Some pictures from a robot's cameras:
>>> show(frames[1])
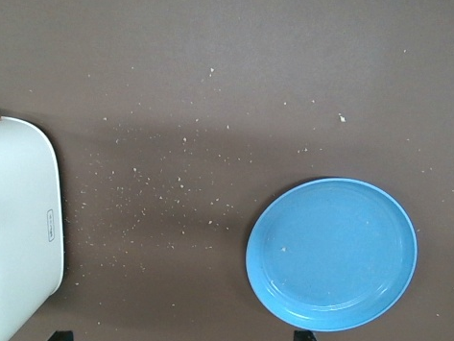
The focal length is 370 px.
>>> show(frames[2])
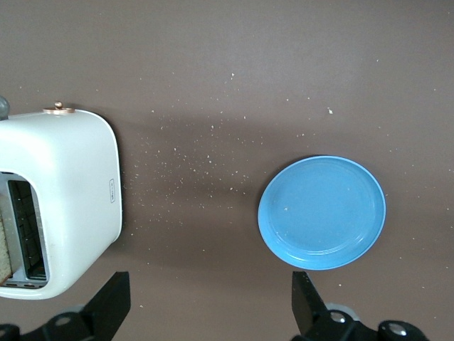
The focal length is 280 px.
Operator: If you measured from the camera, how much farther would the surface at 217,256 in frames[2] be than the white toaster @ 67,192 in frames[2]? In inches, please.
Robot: 7.0
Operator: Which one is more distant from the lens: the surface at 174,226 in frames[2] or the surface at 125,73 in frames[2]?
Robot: surface at 174,226 in frames[2]
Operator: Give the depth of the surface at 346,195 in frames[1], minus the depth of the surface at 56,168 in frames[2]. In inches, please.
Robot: 5.4
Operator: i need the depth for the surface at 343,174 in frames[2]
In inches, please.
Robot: 16.8
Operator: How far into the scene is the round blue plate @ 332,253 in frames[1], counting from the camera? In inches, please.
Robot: 17.9
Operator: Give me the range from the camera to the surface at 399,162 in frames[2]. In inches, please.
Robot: 16.7
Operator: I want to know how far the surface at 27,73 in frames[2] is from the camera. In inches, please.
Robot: 16.5
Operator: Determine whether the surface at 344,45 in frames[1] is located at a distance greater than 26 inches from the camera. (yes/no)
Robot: no
